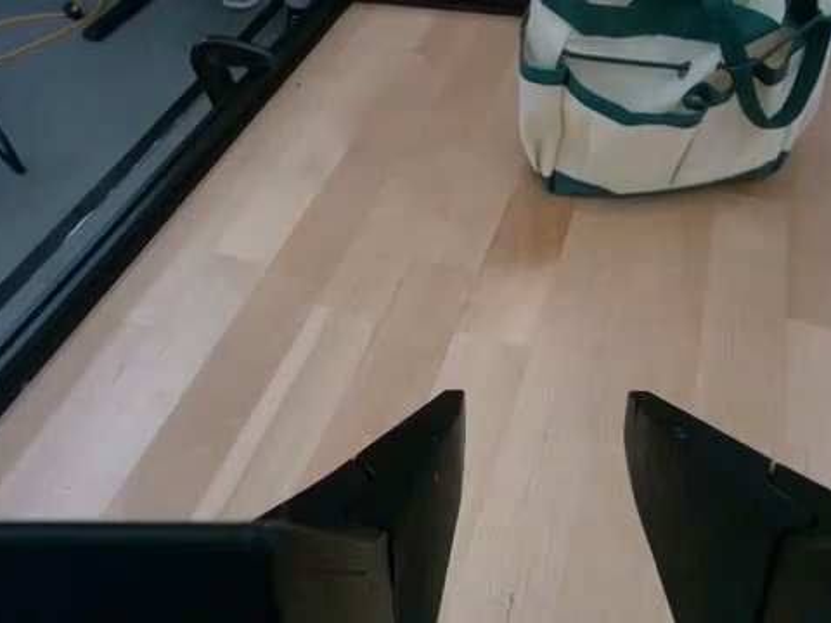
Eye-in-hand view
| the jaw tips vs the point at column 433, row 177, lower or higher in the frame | lower |
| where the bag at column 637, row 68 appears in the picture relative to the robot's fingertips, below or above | above |
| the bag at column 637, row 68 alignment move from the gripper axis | 0.070 m right / 0.080 m up |
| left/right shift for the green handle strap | 0.163 m right |
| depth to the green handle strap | 0.294 m |
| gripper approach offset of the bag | 0.242 m |
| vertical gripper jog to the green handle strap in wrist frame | 0.100 m up |
